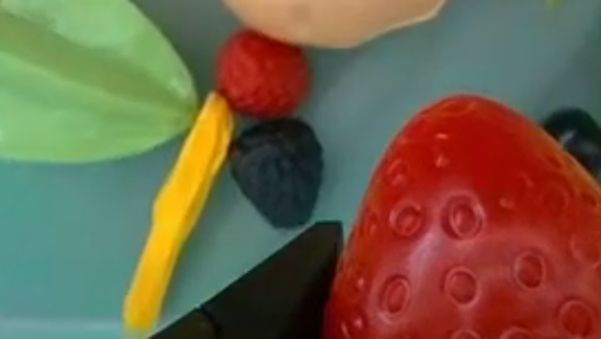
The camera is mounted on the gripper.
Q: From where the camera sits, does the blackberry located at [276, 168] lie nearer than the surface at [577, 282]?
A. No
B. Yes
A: A. No
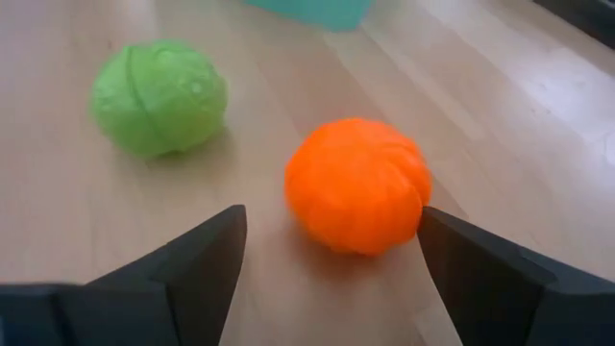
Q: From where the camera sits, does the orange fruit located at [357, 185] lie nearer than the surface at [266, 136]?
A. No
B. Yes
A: B. Yes
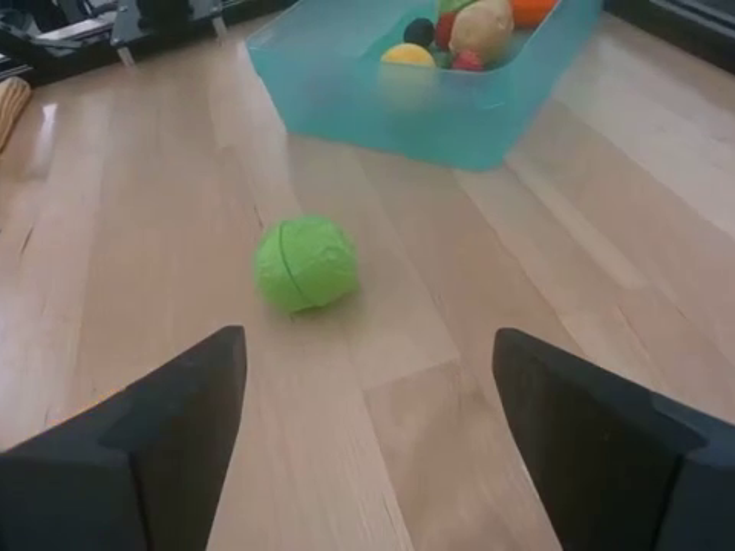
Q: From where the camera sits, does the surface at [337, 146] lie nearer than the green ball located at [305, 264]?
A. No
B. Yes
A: A. No
